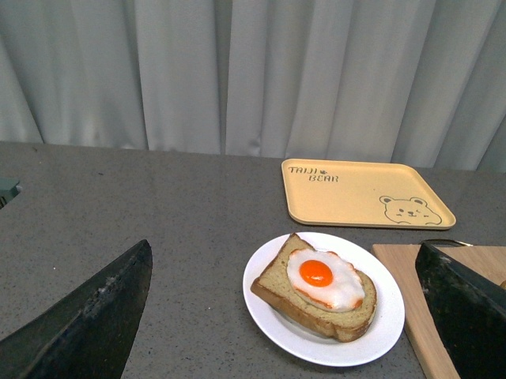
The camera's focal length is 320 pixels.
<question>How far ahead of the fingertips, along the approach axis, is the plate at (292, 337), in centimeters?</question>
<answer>14.1 cm</answer>
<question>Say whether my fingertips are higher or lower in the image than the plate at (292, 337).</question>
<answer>Higher</answer>
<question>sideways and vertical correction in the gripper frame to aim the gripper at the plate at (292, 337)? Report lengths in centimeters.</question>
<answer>Right 3.5 cm, then down 23.8 cm</answer>
